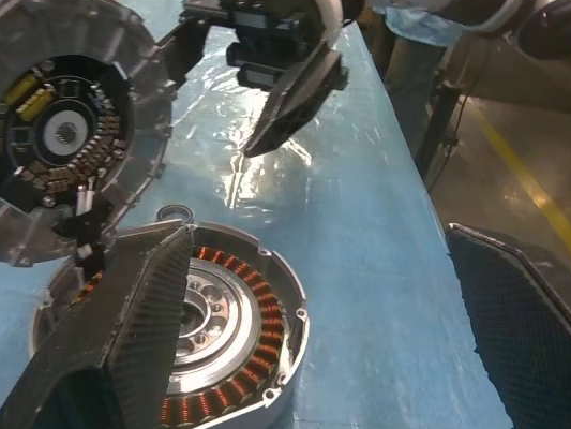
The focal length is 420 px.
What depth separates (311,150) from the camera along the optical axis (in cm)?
31.7

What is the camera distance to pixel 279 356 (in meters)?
0.14

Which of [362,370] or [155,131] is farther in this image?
[362,370]

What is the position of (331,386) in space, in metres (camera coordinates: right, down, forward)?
(0.018, 0.068, 0.170)

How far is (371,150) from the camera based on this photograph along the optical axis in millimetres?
331

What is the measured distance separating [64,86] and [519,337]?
13.2 cm

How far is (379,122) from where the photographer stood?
1.226ft

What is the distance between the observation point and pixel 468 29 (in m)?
0.29

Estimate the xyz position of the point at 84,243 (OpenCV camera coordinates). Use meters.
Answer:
(-0.071, 0.010, 0.147)

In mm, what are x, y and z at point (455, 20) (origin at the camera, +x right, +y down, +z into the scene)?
(116, -132, 285)

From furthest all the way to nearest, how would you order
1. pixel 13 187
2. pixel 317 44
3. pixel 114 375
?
1. pixel 317 44
2. pixel 13 187
3. pixel 114 375

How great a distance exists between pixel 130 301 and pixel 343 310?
15.1cm

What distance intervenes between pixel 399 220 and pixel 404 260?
0.04 meters

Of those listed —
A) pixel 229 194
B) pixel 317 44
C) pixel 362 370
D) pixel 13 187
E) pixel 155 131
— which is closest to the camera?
pixel 13 187

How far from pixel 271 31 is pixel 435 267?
153 mm

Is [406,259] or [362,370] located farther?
[406,259]

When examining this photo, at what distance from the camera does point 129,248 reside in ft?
0.25

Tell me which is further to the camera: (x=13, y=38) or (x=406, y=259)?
(x=406, y=259)

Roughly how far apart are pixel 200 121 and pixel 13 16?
22.3 centimetres

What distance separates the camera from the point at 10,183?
119 millimetres

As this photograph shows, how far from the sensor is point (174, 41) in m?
0.23

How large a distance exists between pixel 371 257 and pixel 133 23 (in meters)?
0.17

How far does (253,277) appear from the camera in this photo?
0.16m
